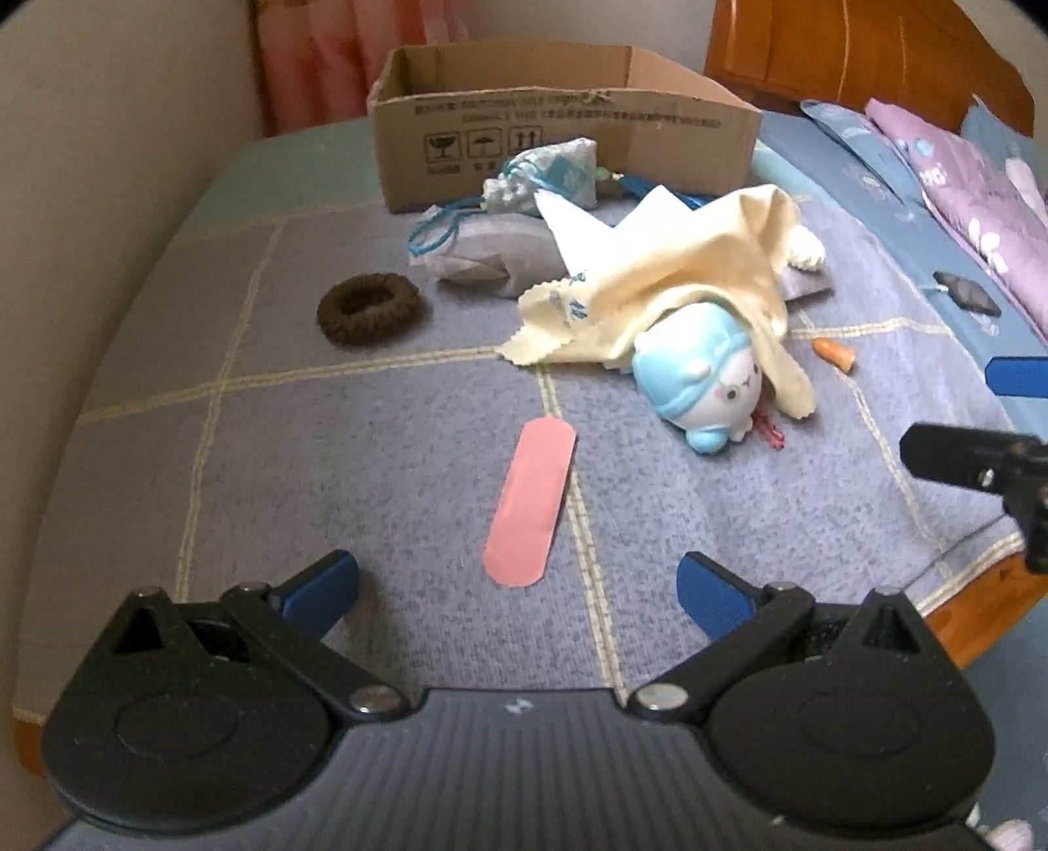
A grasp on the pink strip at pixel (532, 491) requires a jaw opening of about 21 millimeters.
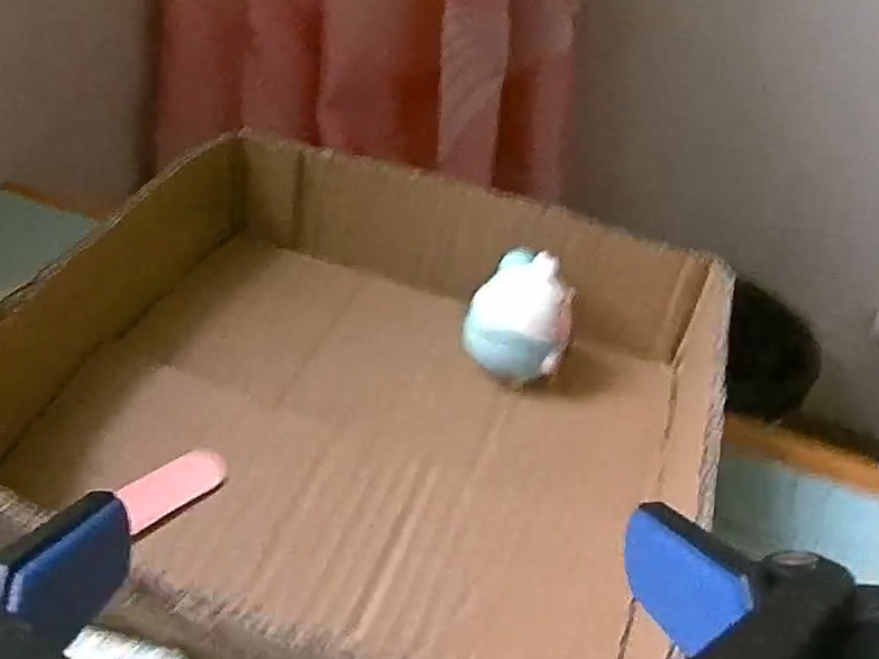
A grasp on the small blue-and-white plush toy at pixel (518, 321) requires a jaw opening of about 45 millimeters.
